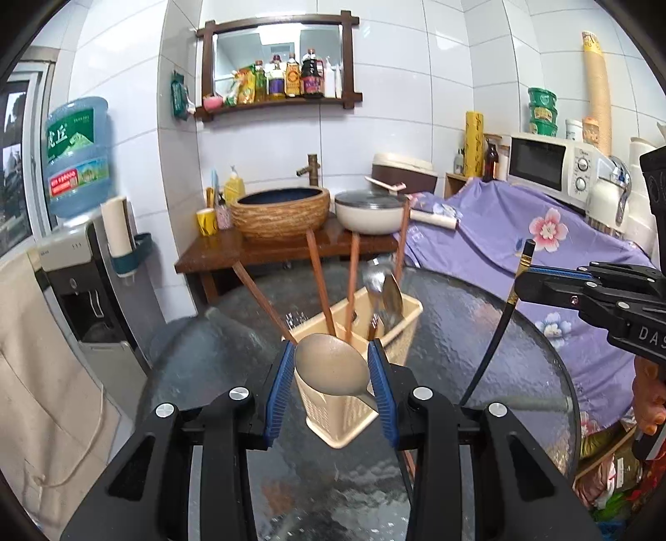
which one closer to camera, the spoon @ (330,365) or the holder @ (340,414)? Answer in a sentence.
It's the spoon.

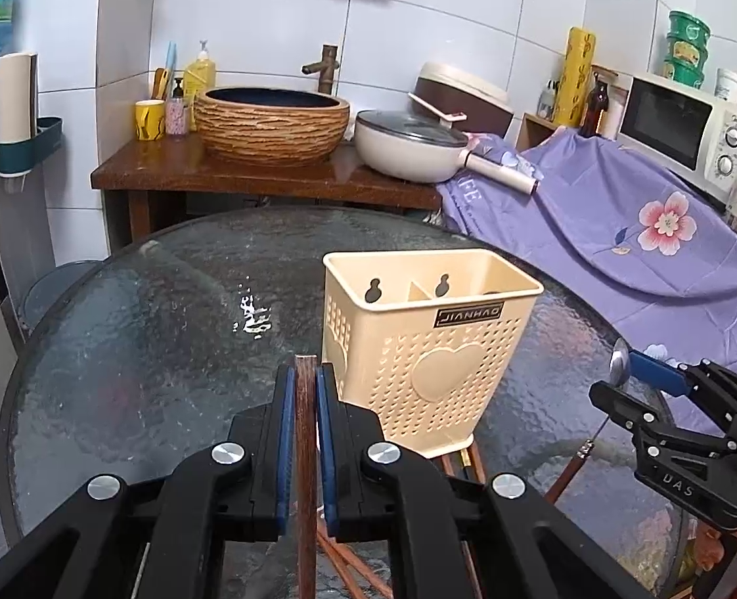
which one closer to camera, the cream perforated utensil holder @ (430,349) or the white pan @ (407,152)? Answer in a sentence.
It's the cream perforated utensil holder.

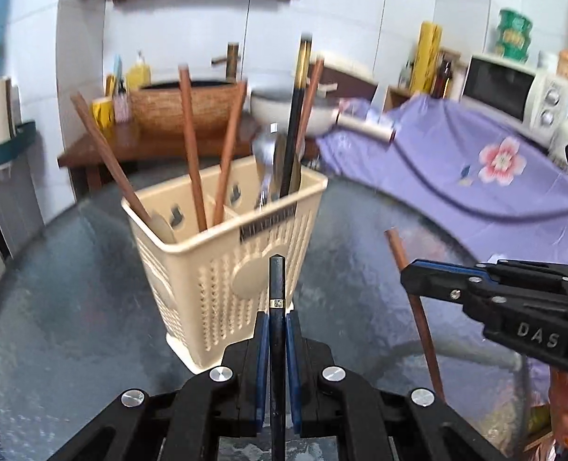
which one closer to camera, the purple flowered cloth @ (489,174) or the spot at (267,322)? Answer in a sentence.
It's the spot at (267,322).

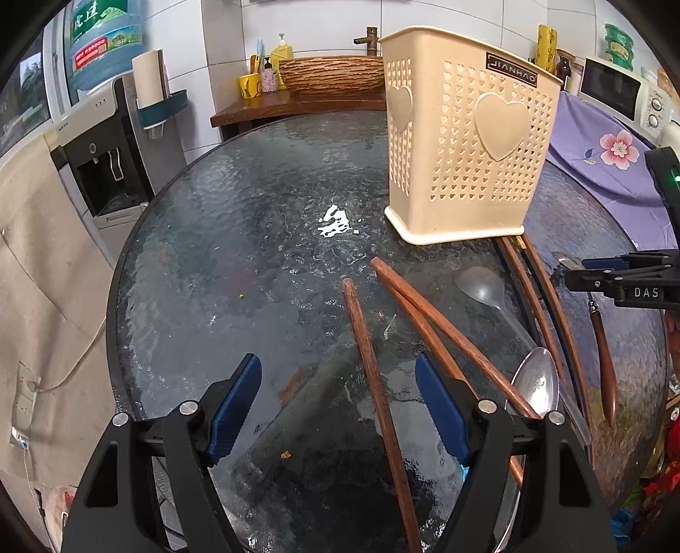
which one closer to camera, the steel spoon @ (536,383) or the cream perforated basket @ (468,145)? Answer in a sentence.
It's the steel spoon.

